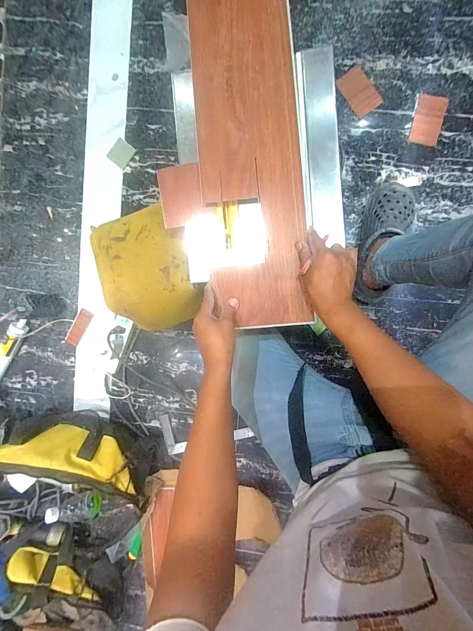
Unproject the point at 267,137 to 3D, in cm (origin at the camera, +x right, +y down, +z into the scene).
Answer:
(5.4, -31.0, 50.5)

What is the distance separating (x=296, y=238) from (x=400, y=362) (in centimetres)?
25.8

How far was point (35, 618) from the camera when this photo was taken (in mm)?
811

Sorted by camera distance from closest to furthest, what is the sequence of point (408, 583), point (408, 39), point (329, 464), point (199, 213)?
point (408, 583) → point (329, 464) → point (199, 213) → point (408, 39)

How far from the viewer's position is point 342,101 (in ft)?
2.414

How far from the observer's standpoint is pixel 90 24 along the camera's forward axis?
0.775 meters

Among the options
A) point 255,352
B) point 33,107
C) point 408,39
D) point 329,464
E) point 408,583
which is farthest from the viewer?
point 33,107

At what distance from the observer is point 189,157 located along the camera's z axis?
0.527m

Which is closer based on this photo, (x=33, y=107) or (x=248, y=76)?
(x=248, y=76)

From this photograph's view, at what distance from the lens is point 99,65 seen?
0.784 metres

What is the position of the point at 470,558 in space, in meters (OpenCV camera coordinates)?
(0.177, 0.183, 0.219)

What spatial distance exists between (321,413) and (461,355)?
0.232m

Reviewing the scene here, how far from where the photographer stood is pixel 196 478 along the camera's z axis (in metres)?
0.380

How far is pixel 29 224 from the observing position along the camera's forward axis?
83.3 cm

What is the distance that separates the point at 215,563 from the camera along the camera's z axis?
0.328m

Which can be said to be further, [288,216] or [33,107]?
[33,107]

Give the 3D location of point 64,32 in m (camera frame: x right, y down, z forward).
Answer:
(-0.464, -0.762, 0.782)

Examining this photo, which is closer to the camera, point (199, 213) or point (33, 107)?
point (199, 213)

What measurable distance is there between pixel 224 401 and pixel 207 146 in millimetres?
439

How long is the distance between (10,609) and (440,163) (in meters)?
1.593

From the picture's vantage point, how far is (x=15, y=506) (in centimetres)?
71.8

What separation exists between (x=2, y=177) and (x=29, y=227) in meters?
0.151

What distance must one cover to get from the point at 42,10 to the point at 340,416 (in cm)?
124.0
